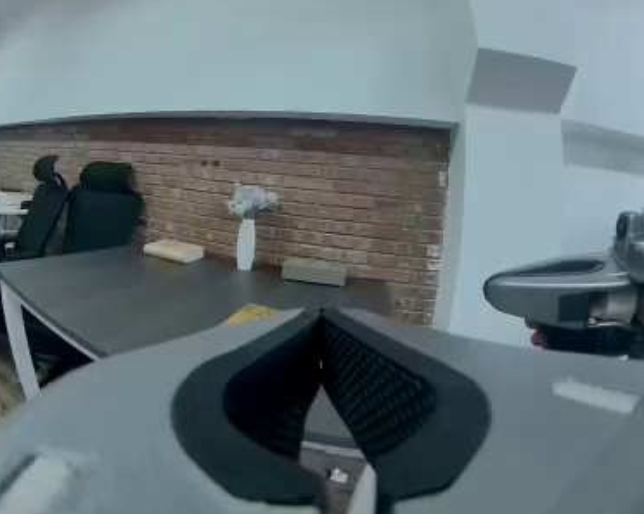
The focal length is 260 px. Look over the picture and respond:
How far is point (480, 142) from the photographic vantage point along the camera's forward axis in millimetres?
790

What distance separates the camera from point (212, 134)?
3.710 ft

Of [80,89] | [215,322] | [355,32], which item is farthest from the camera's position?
[80,89]

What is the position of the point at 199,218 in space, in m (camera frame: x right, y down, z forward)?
(-0.608, -0.169, 1.225)

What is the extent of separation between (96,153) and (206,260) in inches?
45.41

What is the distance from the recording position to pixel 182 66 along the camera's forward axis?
0.948 m

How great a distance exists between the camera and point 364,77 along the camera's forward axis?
0.844 m

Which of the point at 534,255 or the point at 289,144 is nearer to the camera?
the point at 534,255

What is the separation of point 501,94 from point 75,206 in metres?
2.152

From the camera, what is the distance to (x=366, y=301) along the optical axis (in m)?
0.891

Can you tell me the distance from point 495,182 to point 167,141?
1.557 m

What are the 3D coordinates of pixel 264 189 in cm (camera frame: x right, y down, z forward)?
(-26.6, -30.0, 114.4)

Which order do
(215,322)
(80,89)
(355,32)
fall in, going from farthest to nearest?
(80,89), (355,32), (215,322)

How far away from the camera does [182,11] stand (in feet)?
2.886

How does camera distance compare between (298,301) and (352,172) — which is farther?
(352,172)

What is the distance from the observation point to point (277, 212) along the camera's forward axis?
3.784ft

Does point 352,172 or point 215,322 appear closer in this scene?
point 215,322

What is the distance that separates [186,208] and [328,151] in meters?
0.777

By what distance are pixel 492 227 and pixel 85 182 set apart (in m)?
2.009

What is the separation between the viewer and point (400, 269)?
1.120 meters

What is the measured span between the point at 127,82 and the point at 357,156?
4.411 feet

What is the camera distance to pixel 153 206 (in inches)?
49.74

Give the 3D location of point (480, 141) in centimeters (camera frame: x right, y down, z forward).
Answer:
(57.7, -38.5, 78.8)
